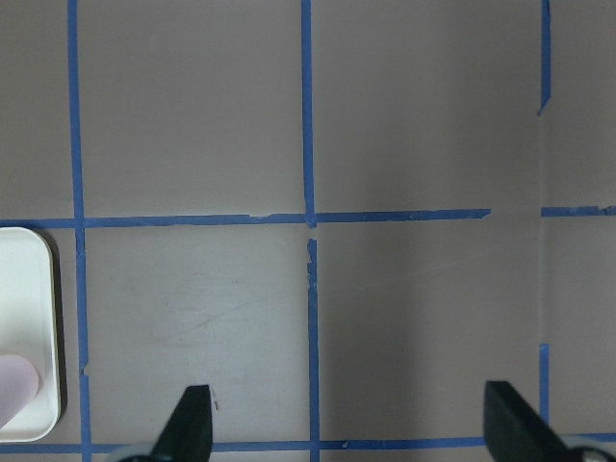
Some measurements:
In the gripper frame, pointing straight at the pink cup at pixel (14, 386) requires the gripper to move down.
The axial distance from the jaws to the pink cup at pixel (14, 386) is 250 mm.
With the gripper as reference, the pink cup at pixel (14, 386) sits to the left.
